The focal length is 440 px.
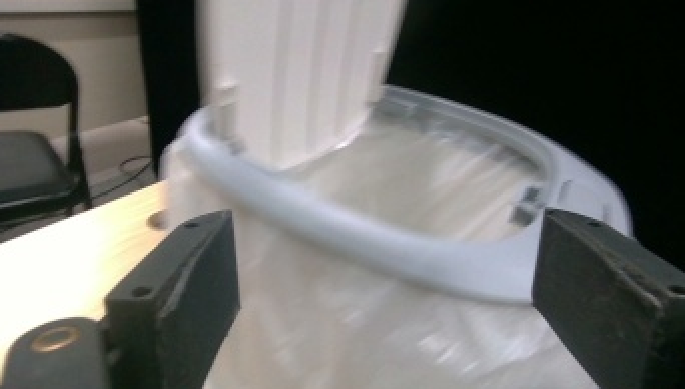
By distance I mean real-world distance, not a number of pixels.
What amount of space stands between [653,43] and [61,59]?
1.160 metres

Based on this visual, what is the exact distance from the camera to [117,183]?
179.5 cm

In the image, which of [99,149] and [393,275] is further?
[99,149]

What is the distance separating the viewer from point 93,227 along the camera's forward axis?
20.34 inches

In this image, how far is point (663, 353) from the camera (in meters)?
0.065

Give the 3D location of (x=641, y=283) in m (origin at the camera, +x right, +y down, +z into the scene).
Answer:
(0.048, 0.014, 0.068)

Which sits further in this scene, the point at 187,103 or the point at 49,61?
the point at 187,103

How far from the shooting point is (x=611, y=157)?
94.4 centimetres

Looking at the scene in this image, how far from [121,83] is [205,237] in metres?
1.823

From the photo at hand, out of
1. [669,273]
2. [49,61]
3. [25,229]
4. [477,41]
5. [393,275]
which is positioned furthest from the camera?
[25,229]

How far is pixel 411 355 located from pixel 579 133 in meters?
0.974

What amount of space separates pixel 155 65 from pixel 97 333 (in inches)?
62.11

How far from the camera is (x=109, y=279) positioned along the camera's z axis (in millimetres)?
451

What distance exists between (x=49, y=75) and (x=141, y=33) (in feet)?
1.966

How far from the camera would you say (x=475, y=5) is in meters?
1.028

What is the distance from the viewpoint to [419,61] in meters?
1.155

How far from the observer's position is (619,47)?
2.894ft

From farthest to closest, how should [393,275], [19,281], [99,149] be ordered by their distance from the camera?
1. [99,149]
2. [19,281]
3. [393,275]

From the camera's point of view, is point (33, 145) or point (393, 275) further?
point (33, 145)

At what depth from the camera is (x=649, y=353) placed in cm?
6.5

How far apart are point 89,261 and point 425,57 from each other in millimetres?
938

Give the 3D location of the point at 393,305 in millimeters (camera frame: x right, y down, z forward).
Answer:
(19, 41, 160)

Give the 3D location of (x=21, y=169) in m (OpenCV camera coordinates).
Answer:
(-0.751, -0.058, 1.013)
